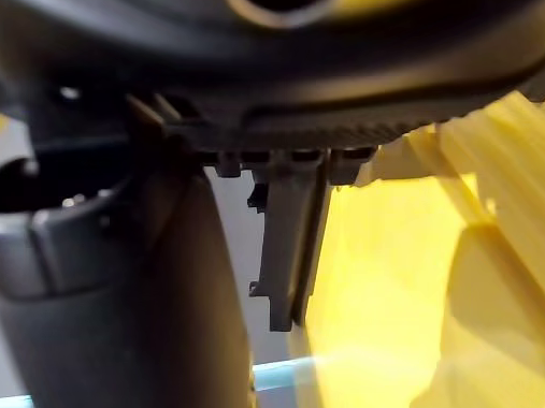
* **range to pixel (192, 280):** 5.8 cm.
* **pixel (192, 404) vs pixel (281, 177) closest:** Pixel (192, 404).
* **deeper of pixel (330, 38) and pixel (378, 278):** Pixel (378, 278).
